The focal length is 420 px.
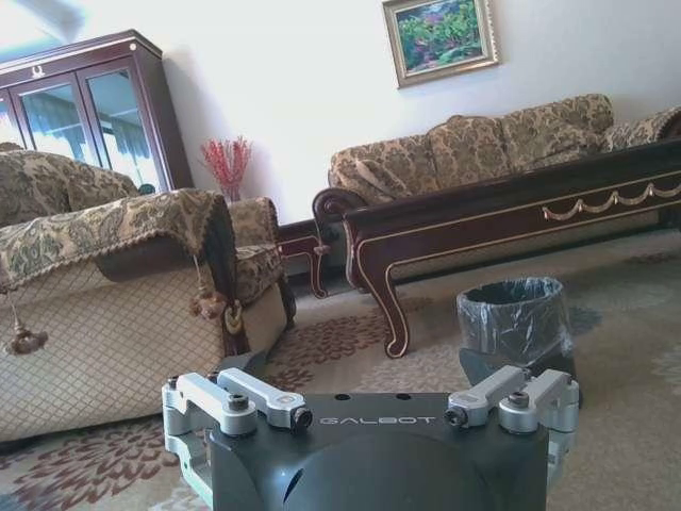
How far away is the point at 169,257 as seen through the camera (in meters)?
1.067

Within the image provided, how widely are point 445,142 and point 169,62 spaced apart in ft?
7.457

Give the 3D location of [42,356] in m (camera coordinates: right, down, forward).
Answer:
(-0.880, 0.278, 1.218)

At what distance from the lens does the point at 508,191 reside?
130.1 cm

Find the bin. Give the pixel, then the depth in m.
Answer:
[513, 317], 0.834 m

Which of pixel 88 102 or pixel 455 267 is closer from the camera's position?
pixel 455 267

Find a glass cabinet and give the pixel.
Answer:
[75, 106]

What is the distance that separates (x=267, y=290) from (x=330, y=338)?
336 mm

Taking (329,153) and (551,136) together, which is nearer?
(551,136)

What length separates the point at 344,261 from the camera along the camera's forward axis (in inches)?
129.01

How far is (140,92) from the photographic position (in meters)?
2.959

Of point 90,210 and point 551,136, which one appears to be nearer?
point 90,210

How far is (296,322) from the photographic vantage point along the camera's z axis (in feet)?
7.244

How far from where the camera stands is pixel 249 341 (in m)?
1.398

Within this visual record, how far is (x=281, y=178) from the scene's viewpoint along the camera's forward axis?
340.3 centimetres

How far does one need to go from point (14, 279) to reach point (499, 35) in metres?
3.448

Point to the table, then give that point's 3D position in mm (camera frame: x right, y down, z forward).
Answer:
(500, 218), at (503, -135, 1327)

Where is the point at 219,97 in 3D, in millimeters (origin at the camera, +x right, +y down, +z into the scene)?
(-982, -1315, 3350)

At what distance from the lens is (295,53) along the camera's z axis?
3281 mm

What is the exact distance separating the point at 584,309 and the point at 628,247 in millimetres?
1031
